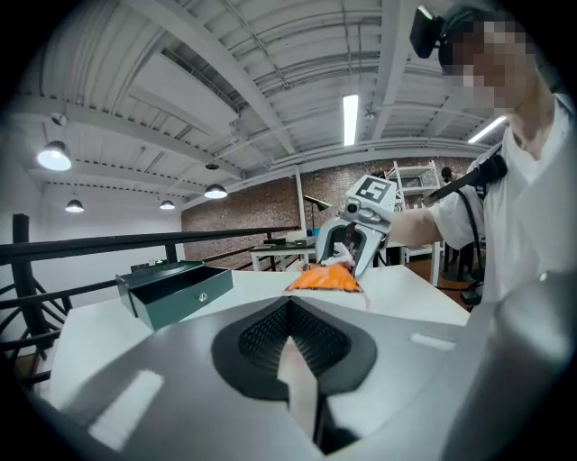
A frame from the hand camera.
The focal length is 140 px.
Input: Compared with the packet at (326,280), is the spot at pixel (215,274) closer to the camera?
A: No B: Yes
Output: A
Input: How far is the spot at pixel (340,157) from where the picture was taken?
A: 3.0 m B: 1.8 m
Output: A
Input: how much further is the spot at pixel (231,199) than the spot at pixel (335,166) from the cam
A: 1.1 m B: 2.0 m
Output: A
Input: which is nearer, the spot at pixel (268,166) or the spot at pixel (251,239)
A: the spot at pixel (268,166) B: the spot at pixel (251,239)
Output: A
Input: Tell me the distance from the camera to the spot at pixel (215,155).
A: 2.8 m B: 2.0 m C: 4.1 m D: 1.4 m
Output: A
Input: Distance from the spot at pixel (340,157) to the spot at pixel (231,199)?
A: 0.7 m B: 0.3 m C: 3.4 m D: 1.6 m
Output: C
